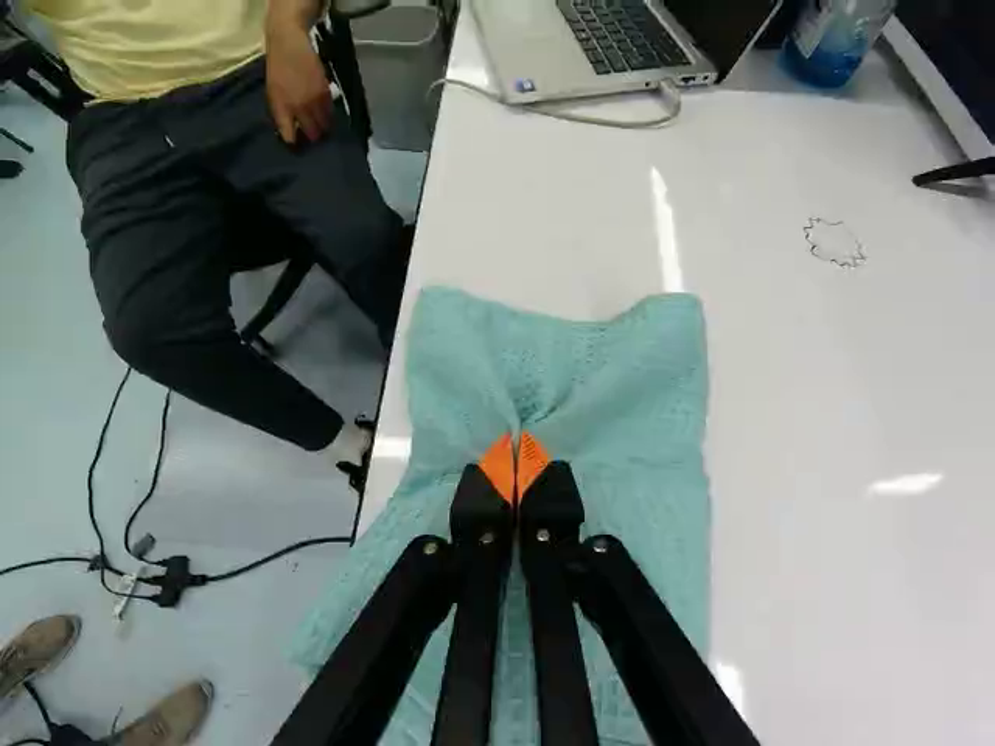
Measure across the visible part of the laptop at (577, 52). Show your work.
True size ~ 25.8 cm
Opposite edges: (485, 52), (745, 52)
Size in pixels = 745 - 485 = 260 px
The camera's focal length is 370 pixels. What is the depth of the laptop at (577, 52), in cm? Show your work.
Distance = focal length * true size / size in pixels = 370 * 25.8 / 260 = 36.7 cm
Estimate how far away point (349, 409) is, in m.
1.058
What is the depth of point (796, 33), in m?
0.378
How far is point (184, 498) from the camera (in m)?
0.955
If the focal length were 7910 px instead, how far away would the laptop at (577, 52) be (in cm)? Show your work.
Distance = focal length * true size / size in pixels = 7910 * 25.8 / 260 = 784.9 cm
